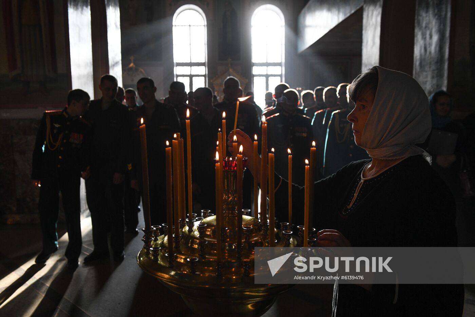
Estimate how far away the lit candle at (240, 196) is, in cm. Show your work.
Edges: (240, 144), (240, 248)
True size: about 27.5 cm
Apparent size = 248 - 144 = 104 px
Focal length: about 400 px
Depth = focal length * true size / apparent size = 400 * 27.5 / 104 = 105.8 cm
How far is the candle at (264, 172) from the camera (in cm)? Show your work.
Edges: (263, 118), (263, 225)
True size: about 32.6 cm
Apparent size = 225 - 118 = 107 px
Depth = focal length * true size / apparent size = 400 * 32.6 / 107 = 121.9 cm
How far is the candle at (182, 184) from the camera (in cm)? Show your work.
Edges: (180, 138), (183, 219)
True size: about 26.3 cm
Apparent size = sqrt((183 - 180)^2 + (219 - 138)^2) = 81 px
Depth = focal length * true size / apparent size = 400 * 26.3 / 81 = 129.9 cm
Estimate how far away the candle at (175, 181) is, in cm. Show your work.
Edges: (175, 137), (176, 237)
True size: about 29.3 cm
Apparent size = sqrt((176 - 175)^2 + (237 - 137)^2) = 100 px
Depth = focal length * true size / apparent size = 400 * 29.3 / 100 = 117.2 cm
